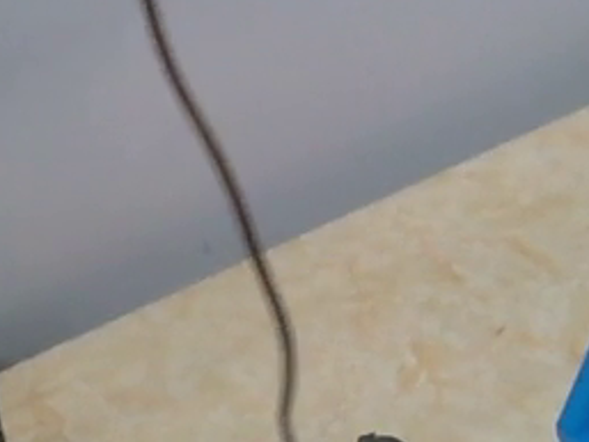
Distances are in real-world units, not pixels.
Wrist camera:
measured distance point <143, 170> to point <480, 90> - 29.6 cm
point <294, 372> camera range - 64.8 cm
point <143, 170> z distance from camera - 78.2 cm
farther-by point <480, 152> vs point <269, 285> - 14.7 cm
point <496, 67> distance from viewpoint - 87.1 cm
